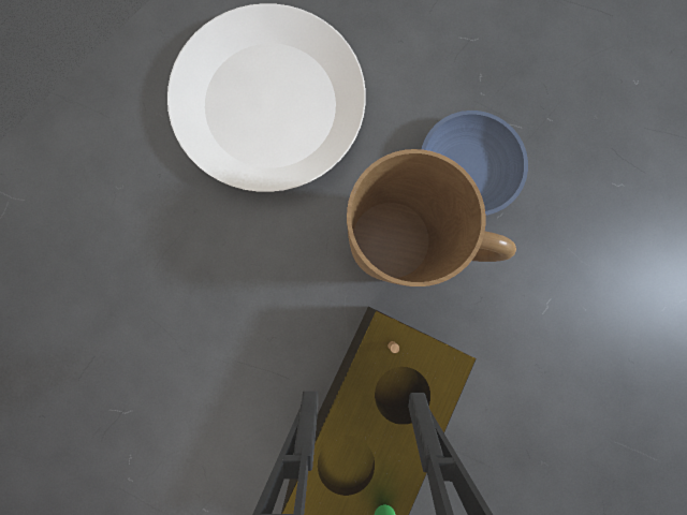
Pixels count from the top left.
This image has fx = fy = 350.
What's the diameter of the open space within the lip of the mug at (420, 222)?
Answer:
roughly 3 in
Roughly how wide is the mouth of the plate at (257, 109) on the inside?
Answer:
roughly 6 in
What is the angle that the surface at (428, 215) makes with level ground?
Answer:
roughly 86 degrees
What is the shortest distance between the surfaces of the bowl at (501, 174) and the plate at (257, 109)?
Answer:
roughly 2 in
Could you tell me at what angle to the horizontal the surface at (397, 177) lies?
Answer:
roughly 87 degrees
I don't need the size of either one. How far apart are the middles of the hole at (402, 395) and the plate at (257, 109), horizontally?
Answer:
roughly 9 in
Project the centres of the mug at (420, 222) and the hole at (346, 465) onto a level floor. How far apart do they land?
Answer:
roughly 6 in
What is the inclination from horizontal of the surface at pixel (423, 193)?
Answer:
roughly 87 degrees
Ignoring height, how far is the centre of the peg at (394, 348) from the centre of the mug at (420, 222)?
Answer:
roughly 3 in
